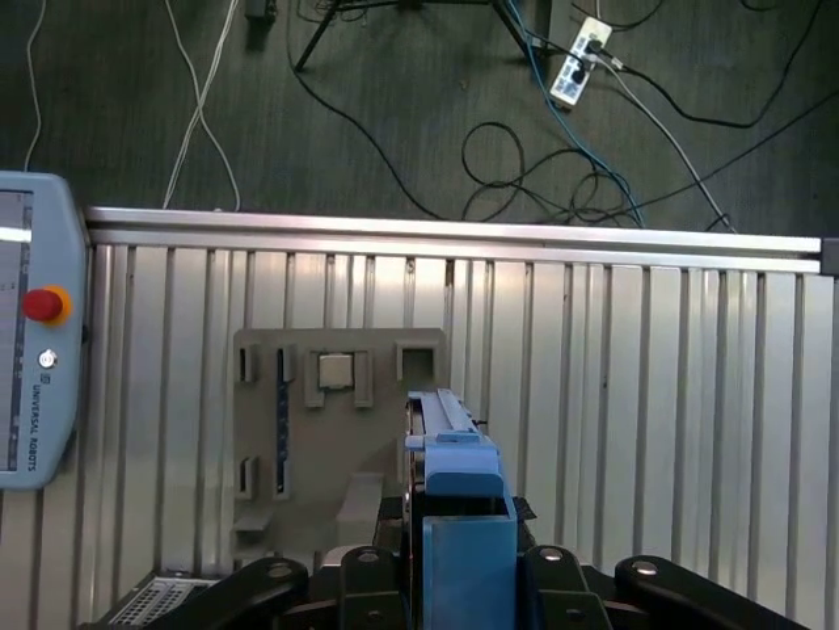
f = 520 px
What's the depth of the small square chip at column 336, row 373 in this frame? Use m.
about 0.502 metres
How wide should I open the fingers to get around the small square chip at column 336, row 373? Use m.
about 0.031 metres
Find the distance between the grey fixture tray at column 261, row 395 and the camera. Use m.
about 0.508 metres
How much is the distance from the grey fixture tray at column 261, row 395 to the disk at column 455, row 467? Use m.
about 0.417 metres
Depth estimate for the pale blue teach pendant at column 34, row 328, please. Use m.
about 0.480 metres
